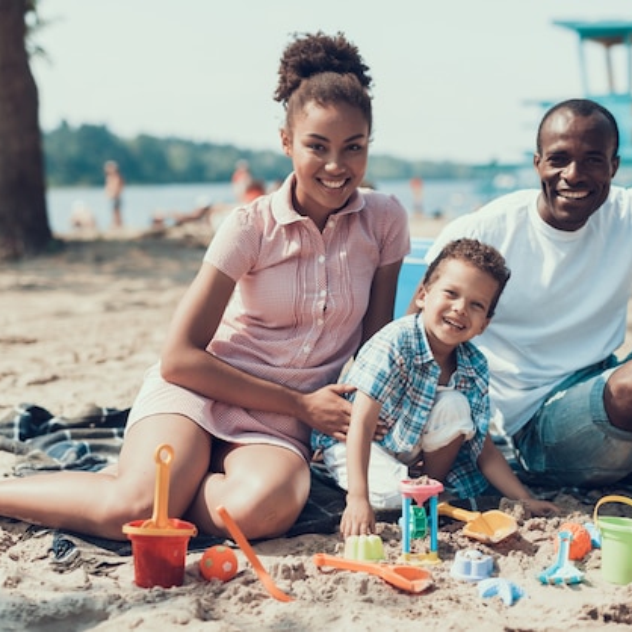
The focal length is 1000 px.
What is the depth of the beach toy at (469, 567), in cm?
253.5
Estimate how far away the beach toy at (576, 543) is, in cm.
266.6
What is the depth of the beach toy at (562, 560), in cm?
251.0
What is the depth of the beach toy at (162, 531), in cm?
239.3
